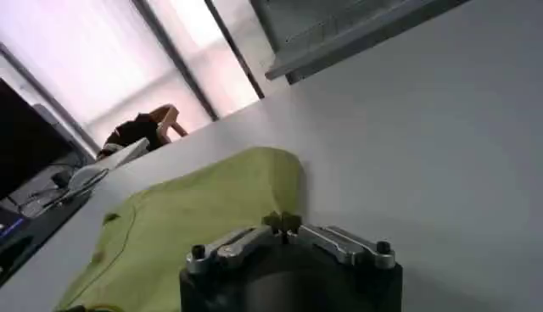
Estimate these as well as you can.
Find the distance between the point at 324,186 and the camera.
Around 247 millimeters.
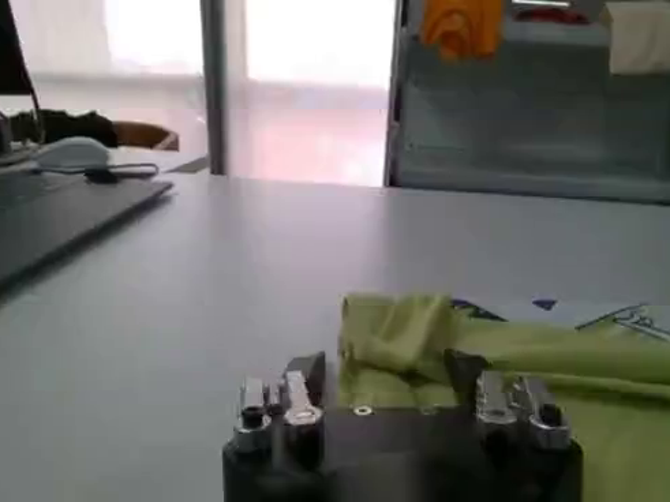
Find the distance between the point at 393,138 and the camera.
Around 1062 millimeters.
